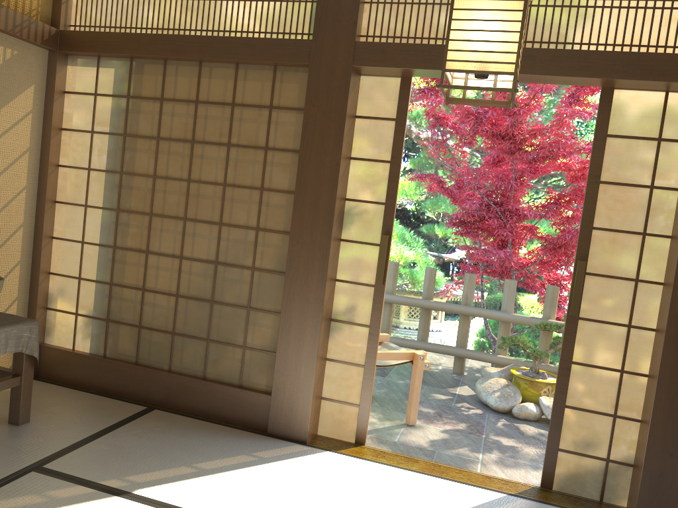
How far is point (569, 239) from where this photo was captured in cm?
592

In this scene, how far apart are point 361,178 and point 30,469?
2.31 meters

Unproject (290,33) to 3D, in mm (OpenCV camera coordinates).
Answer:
(-292, -1323, 3519)

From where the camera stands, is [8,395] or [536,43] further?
[8,395]

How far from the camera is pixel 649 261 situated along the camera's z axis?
312cm

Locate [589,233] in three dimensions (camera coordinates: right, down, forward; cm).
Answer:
(136, -11, 319)

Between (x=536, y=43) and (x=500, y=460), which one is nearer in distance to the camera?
(x=536, y=43)

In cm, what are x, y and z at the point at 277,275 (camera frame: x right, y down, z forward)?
(-38, 13, 361)

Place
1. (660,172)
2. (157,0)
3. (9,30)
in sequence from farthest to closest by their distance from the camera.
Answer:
(157,0) → (9,30) → (660,172)

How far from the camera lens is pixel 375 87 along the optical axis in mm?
3502

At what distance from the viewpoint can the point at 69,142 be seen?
158 inches

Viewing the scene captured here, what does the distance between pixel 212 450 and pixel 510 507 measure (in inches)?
63.3

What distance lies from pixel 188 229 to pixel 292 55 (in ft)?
4.17

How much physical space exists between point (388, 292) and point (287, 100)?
3052 mm

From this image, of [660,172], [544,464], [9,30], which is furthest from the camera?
[9,30]

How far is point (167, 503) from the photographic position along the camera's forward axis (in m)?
2.64

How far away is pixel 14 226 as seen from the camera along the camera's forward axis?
12.6 ft

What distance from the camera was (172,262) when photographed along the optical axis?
3.82 m

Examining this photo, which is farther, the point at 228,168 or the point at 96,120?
the point at 96,120

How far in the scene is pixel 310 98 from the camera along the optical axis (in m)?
3.41

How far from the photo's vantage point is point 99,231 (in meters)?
3.97

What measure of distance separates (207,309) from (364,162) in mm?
1364

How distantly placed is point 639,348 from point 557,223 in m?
3.61
